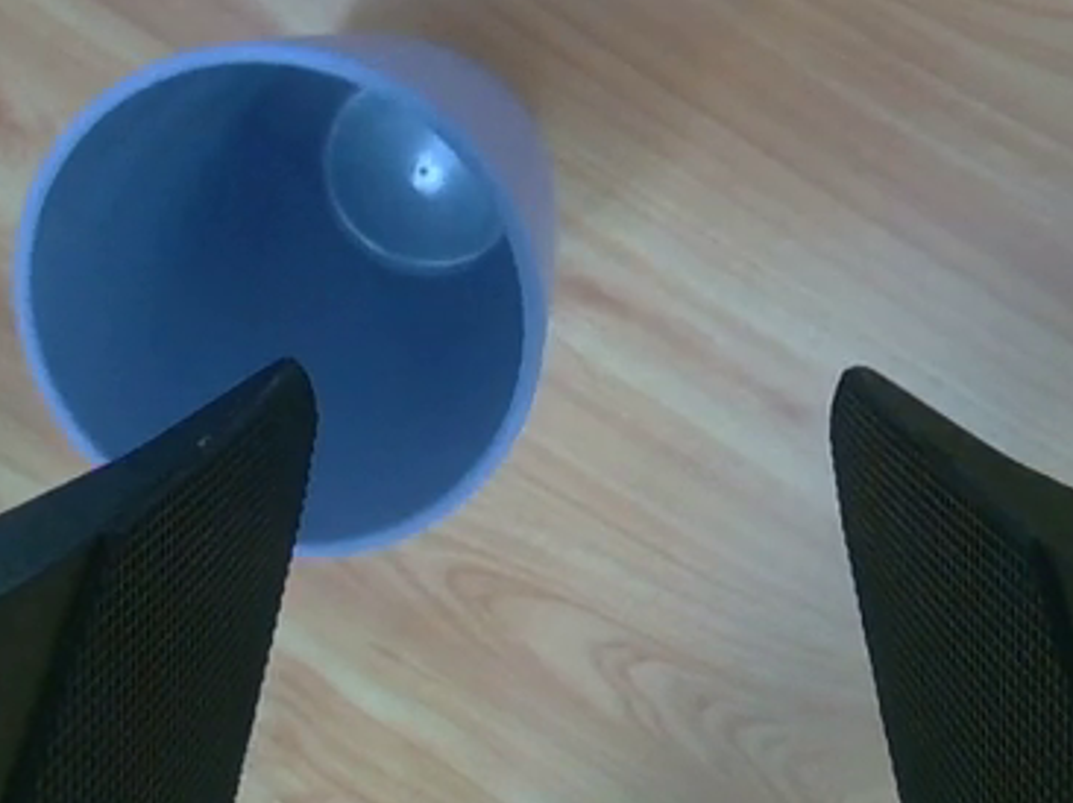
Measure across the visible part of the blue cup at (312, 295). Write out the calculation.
True span ≈ 7.8 cm
Edges: (16, 295), (549, 295)
Span in the image = 549 - 16 = 533 px
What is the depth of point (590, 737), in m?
0.302
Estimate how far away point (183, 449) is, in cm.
10.9
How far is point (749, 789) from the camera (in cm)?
30.1
